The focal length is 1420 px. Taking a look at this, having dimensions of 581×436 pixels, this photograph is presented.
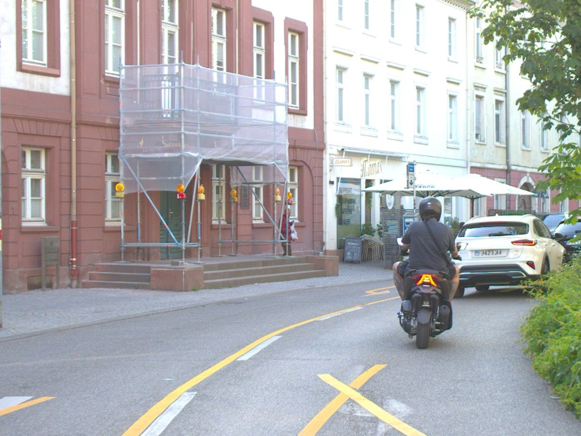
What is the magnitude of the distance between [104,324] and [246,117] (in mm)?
13084

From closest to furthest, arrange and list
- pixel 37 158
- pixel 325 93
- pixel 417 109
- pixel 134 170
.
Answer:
pixel 37 158
pixel 134 170
pixel 325 93
pixel 417 109

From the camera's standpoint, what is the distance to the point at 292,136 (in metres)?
36.5

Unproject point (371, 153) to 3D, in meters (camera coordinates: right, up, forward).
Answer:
(2.64, 2.10, 46.26)

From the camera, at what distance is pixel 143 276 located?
31135mm

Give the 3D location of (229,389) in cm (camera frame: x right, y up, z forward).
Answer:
(-53, -149, 1249)

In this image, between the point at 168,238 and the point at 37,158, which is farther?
the point at 168,238

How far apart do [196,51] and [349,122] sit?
1069 centimetres

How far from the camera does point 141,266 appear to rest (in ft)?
103

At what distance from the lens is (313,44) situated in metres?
43.1

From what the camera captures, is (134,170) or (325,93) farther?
(325,93)

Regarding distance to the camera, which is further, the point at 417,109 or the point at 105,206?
the point at 417,109

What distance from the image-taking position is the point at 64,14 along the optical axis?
30.8m

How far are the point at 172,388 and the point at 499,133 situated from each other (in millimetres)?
48648

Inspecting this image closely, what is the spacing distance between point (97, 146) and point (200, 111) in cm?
241

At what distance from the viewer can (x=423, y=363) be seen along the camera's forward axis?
14.5m

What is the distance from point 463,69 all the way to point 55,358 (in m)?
41.7

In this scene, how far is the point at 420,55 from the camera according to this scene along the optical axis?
51.4 m

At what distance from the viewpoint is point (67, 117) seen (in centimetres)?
3072

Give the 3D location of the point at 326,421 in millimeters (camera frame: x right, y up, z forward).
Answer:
(261, -1467, 10318)

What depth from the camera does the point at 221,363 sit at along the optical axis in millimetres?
14936

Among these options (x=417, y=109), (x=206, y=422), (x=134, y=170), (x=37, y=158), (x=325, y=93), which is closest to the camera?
(x=206, y=422)

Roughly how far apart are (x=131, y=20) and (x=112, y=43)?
148 cm
